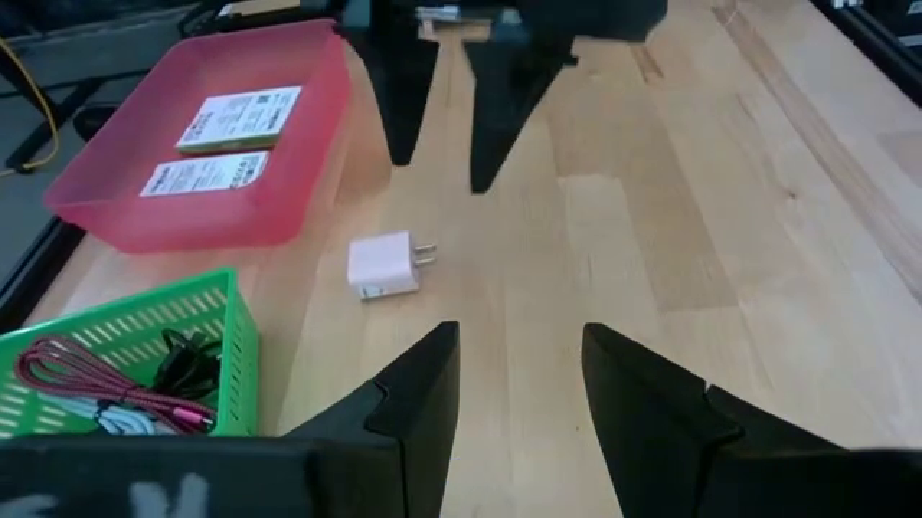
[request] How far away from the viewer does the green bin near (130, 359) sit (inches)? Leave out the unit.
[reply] 12.1
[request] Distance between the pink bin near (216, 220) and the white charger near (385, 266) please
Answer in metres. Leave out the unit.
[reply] 0.145
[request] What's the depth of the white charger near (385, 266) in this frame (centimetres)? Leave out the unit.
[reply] 30.9
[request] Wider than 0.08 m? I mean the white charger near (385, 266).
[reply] no
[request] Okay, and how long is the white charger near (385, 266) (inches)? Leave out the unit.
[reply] 2.6
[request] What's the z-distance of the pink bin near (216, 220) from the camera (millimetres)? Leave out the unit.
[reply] 350
